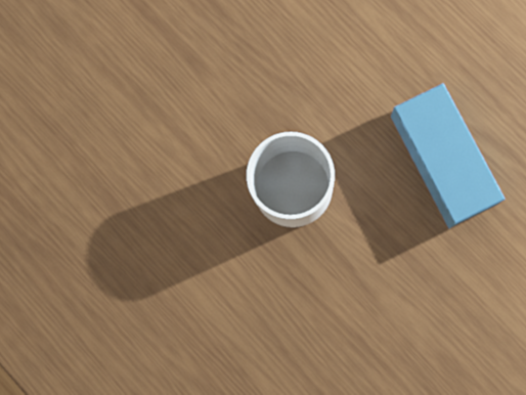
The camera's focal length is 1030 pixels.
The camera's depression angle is 82°.
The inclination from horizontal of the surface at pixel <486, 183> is 0°.
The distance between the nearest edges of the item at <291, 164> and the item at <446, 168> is 50 mm.
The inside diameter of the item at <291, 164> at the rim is 46 mm.
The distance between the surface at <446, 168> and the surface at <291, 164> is 96 mm.
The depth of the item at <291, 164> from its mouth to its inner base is 49 mm.
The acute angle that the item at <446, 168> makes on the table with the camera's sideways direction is 64°.
